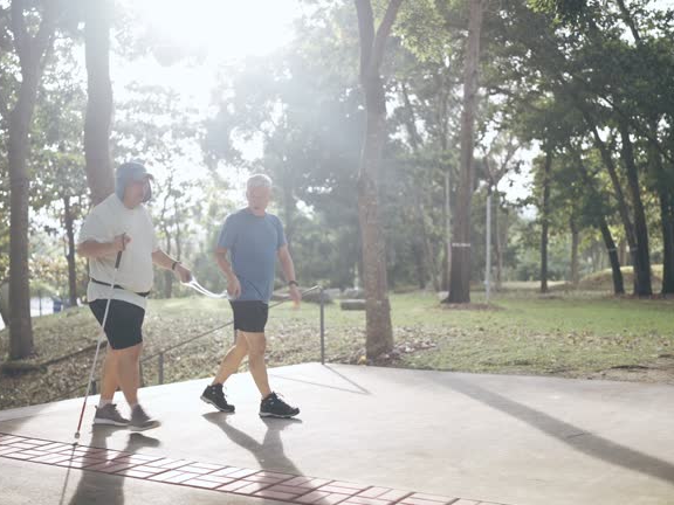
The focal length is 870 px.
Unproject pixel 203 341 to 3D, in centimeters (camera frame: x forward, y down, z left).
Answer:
(1974, 203, 303)

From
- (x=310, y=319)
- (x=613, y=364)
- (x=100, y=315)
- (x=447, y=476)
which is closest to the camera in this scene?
(x=447, y=476)

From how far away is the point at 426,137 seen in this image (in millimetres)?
47956

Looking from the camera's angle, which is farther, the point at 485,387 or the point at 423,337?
the point at 423,337

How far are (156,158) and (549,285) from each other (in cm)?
2401

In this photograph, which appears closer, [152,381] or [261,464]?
[261,464]

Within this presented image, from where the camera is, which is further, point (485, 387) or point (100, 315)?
point (485, 387)

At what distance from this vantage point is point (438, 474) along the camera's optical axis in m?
5.02

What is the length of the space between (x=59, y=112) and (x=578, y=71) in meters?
16.1

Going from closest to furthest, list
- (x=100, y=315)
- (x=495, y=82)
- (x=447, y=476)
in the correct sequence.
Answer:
(x=447, y=476) < (x=100, y=315) < (x=495, y=82)

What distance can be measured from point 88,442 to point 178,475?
132 cm

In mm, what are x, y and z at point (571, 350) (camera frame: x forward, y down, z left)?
(12786, 1449, -3480)

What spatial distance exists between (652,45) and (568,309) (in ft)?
30.8

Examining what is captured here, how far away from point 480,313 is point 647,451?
1607 cm

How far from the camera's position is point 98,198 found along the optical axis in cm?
1400

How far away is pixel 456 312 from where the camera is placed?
71.8 ft

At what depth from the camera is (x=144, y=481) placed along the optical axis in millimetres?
5005

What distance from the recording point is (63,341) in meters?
22.3

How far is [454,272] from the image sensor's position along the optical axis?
24.9 metres

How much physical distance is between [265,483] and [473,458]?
1.35m

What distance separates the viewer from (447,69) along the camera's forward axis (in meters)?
35.2

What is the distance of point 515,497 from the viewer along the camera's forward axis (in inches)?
175

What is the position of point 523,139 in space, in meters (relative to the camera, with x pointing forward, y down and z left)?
(34.24, -4.48, -7.40)
